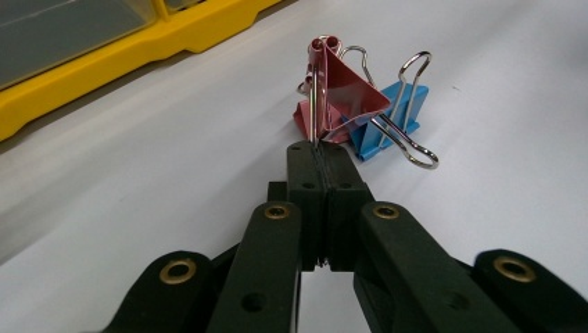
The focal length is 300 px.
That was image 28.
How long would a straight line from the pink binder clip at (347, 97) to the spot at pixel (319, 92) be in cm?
1.2 cm
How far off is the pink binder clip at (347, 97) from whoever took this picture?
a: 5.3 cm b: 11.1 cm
b: 11.1 cm
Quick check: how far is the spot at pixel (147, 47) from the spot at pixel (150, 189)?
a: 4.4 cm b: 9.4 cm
b: 9.4 cm
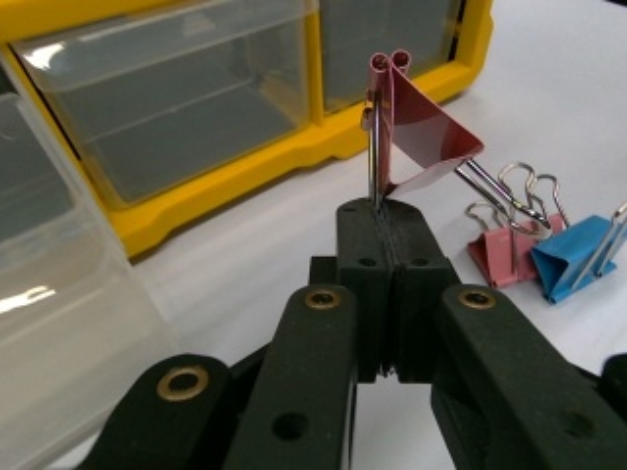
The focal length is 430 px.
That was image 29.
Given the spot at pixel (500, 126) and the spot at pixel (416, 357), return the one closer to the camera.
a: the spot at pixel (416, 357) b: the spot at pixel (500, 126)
a: the spot at pixel (416, 357)
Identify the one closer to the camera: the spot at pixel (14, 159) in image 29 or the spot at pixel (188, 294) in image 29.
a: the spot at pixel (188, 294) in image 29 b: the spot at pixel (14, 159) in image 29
b: the spot at pixel (14, 159) in image 29
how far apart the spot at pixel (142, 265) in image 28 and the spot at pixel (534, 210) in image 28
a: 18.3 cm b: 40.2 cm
a: 18.3 cm
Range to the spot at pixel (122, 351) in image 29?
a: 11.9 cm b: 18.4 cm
b: 18.4 cm
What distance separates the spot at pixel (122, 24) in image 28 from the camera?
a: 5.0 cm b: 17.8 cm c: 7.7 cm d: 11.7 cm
b: 17.8 cm
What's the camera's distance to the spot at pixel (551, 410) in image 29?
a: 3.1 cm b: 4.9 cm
b: 4.9 cm
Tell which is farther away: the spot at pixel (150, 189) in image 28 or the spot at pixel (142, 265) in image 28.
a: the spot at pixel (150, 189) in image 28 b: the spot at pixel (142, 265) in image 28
a: the spot at pixel (150, 189) in image 28
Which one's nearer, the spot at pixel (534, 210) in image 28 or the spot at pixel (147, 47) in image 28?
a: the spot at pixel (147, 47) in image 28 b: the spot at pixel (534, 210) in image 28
b: the spot at pixel (534, 210) in image 28
